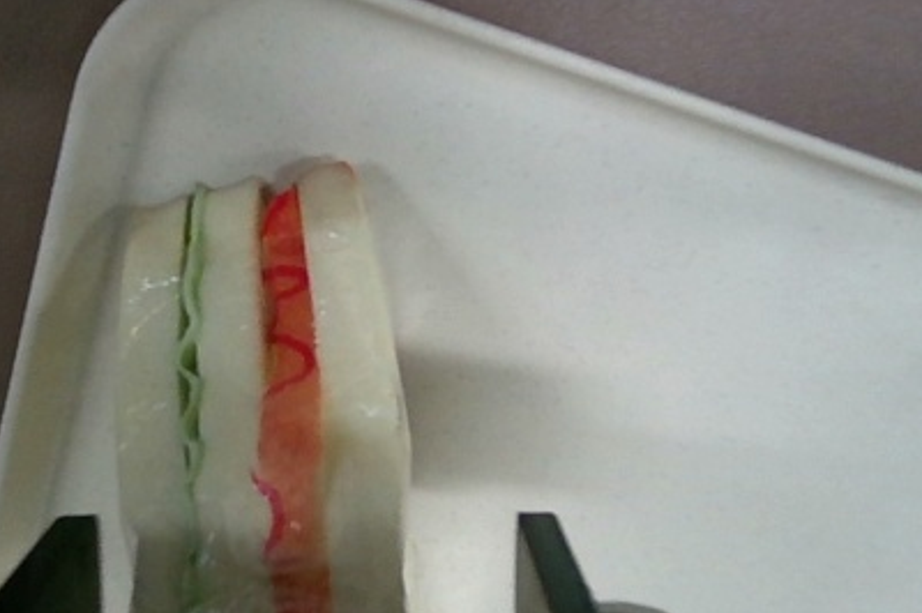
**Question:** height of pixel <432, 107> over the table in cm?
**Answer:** It's 0.0 centimetres up.

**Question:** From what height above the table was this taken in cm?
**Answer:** The camera is at 17.7 centimetres.

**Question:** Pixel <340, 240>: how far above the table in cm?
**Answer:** Its height is 1.9 centimetres.

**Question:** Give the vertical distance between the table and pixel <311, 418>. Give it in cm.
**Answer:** It's 4.3 centimetres up.

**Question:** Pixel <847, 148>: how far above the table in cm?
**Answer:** It's 0.0 centimetres up.

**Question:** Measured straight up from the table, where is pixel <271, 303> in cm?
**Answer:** Its height is 2.9 centimetres.

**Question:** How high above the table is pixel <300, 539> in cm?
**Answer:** It's 5.4 centimetres up.

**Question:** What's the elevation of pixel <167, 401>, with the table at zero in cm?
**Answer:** It's 3.8 centimetres up.

